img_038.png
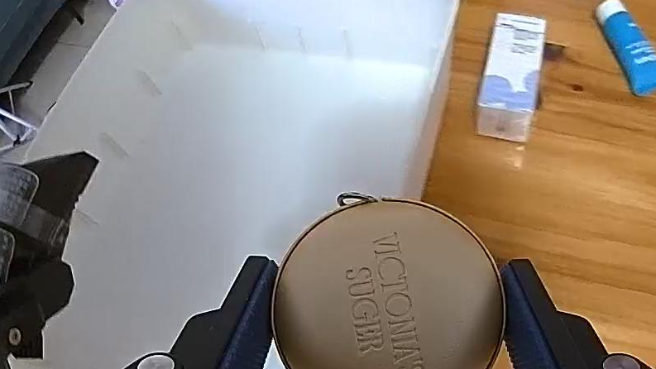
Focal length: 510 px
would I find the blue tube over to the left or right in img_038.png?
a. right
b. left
a.
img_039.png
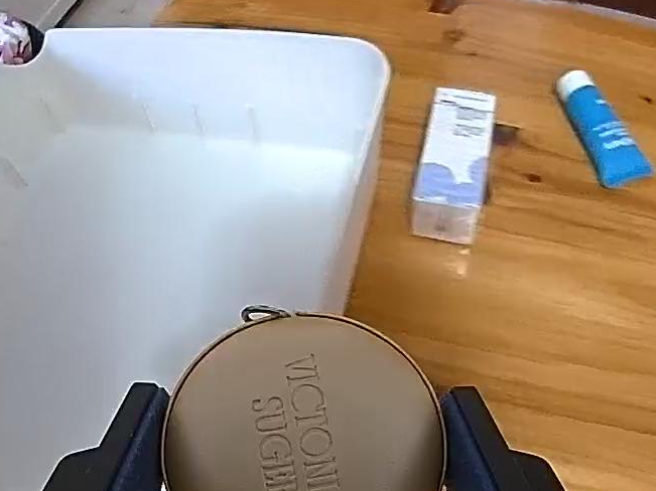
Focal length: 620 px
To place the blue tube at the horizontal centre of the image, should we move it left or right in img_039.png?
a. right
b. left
b.
